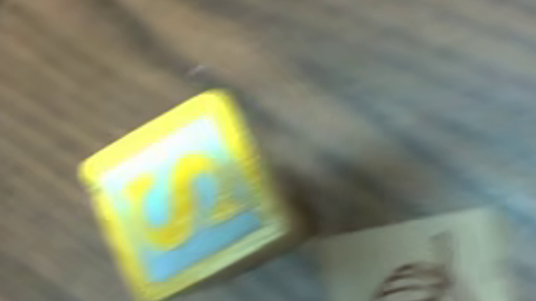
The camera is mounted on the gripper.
Camera distance of the yellow-faced block?
Options: 110 mm | 217 mm | 28 mm | 56 mm
110 mm
How wide is the yellow-faced block, so I know how far to open the claw?
Options: 31 mm | 16 mm | 59 mm | 8 mm
31 mm
